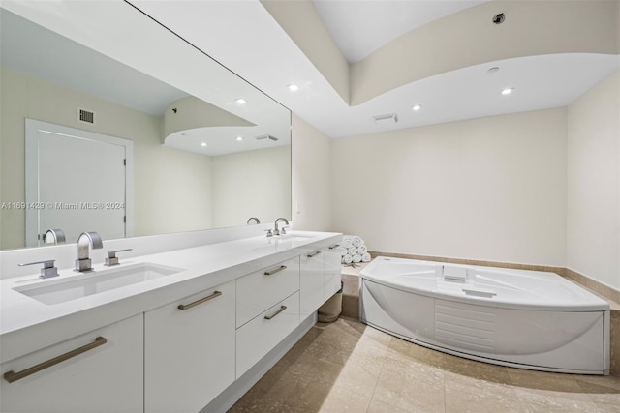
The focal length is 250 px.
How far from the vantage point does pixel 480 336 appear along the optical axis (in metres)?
1.94

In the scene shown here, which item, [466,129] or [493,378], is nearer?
[493,378]

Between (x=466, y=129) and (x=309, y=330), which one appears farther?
(x=466, y=129)

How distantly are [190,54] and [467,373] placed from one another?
2818 mm

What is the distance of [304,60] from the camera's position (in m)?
1.73

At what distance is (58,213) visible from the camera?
1.05m

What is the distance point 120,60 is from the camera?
1.27 m

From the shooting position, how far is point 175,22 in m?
1.34

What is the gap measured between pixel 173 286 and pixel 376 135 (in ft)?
10.1

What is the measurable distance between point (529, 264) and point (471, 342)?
4.25 feet

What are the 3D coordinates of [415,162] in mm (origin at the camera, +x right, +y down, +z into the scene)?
(1294, -537, 3121)

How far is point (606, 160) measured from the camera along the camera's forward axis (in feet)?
6.48

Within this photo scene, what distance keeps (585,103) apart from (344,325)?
9.66ft

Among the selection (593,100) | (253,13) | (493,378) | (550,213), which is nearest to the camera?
(253,13)

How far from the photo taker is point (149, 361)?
31.5 inches

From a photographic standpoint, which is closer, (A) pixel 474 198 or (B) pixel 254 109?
(B) pixel 254 109

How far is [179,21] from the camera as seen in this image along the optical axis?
4.38 feet

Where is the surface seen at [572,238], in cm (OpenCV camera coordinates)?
(251, 31, 243)

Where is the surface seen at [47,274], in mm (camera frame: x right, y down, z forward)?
(-978, 253, 947)

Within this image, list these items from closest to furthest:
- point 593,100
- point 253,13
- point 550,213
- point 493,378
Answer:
point 253,13 < point 493,378 < point 593,100 < point 550,213

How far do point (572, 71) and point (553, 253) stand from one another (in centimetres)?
169

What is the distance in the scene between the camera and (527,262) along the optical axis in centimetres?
263

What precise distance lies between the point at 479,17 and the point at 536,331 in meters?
2.31
